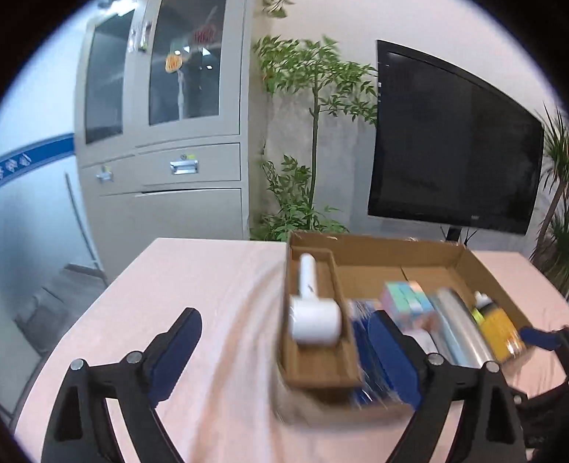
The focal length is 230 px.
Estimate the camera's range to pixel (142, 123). Pixel (142, 123) sits about 60.5 cm away.
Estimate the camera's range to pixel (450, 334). Pixel (450, 334) sits about 22.8 cm away.
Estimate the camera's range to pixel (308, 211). Pixel (308, 211) sits about 97.1 cm away.
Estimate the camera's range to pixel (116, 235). Pixel (116, 235) sits about 78.6 cm away.
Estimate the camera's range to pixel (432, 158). Pixel (432, 158) sits about 70.1 cm away.
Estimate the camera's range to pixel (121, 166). Pixel (121, 166) sits about 67.1 cm away.
